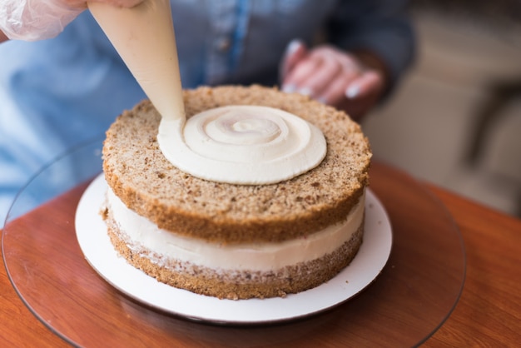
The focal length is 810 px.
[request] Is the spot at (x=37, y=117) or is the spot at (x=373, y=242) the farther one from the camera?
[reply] The spot at (x=37, y=117).
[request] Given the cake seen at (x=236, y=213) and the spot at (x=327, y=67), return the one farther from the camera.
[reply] The spot at (x=327, y=67).
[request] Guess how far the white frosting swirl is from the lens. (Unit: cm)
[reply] 56.4 centimetres.
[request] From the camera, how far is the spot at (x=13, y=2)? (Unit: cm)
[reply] 55.1 centimetres.
